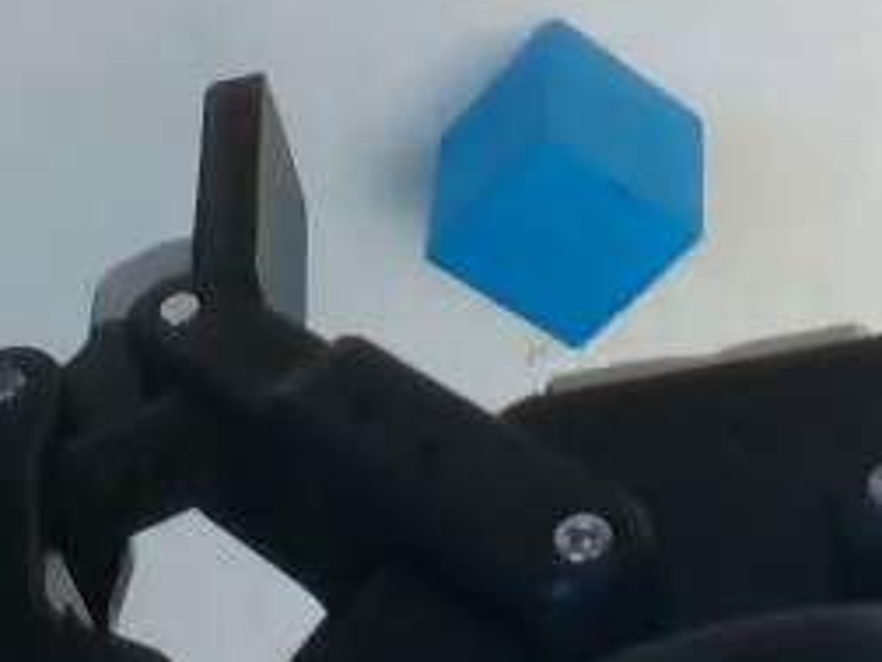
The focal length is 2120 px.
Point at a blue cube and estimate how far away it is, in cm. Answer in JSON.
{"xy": [568, 187], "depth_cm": 49.6}
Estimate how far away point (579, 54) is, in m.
0.521
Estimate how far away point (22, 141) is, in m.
0.567
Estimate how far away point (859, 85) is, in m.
0.531
